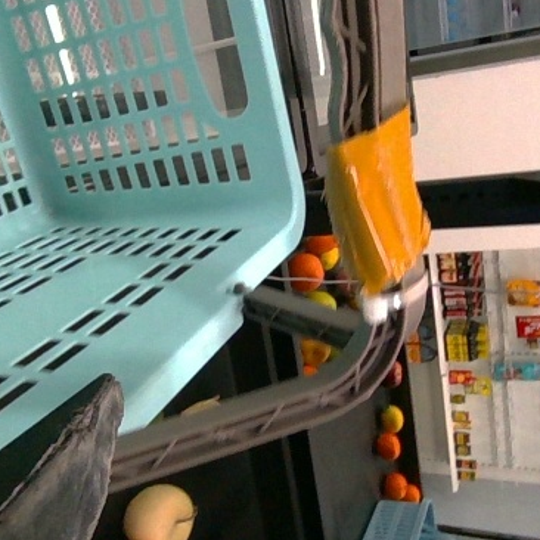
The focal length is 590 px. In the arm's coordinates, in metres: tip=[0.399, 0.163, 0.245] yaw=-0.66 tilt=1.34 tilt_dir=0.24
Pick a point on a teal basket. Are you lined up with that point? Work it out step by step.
Teal basket: pixel (6, 136)
Spot straight below the gripper: left of the picture
Error right in the picture ≈ 0.159 m
Error up in the picture ≈ 0.209 m
Picture right, in the arm's axes = (cos(yaw), sin(yaw)) = (cos(-0.66), sin(-0.66)) = (0.790, -0.613)
Picture up, in the arm's axes = (-sin(yaw), cos(yaw)) = (0.613, 0.790)
Move = error right × picture right + error up × picture up = 0.159 × (0.790, -0.613) + 0.209 × (0.613, 0.790) = (0.254, 0.068) m
Target = tip + move = (0.399, 0.163) + (0.254, 0.068) = (0.653, 0.231) m
Length of the move = √(0.254² + 0.068²) = 0.263 m
Lined up (within 0.02 m)? 0.263 ≥ 0.02, so no
